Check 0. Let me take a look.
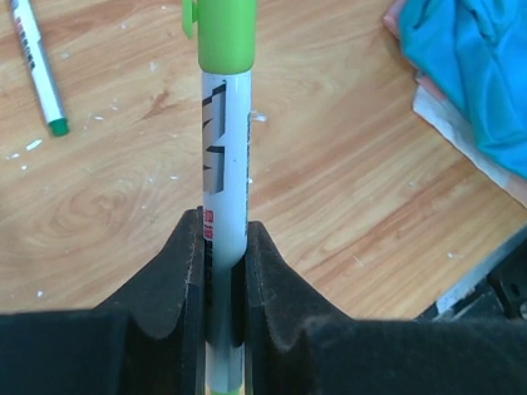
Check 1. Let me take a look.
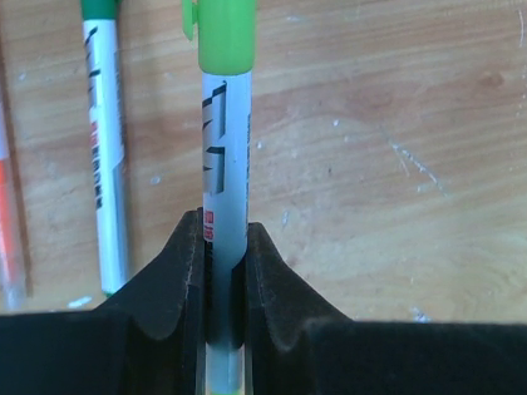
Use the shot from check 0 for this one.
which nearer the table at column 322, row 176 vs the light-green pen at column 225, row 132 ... The light-green pen.
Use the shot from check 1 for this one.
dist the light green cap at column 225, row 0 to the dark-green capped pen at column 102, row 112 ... 9cm.
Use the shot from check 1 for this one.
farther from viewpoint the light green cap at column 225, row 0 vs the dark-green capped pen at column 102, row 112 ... The dark-green capped pen.
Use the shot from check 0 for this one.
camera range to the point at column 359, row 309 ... 33cm.
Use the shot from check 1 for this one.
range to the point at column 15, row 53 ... 15cm.
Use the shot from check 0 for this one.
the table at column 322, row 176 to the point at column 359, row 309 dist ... 9cm.
